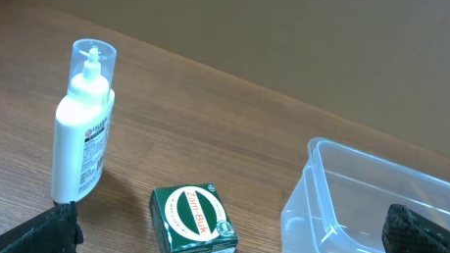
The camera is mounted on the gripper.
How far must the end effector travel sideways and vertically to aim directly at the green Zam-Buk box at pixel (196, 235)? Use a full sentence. The lateral and vertical move bringing the gripper in line with the green Zam-Buk box is 29 mm left and 135 mm down.
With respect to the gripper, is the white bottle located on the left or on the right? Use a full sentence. Relative to my fingers, the white bottle is on my left.
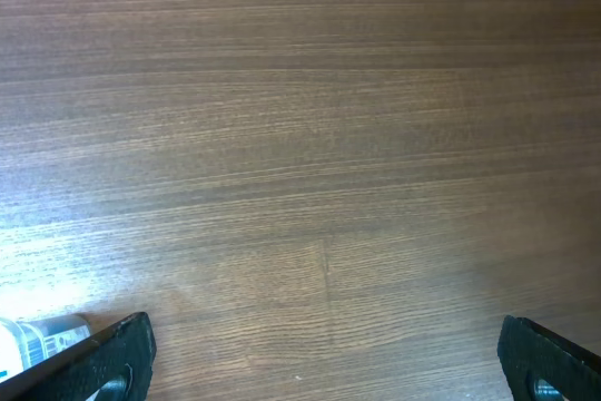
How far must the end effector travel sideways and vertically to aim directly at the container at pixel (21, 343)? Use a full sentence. The lateral and vertical move bringing the gripper in line with the container is 202 mm left and 108 mm down.
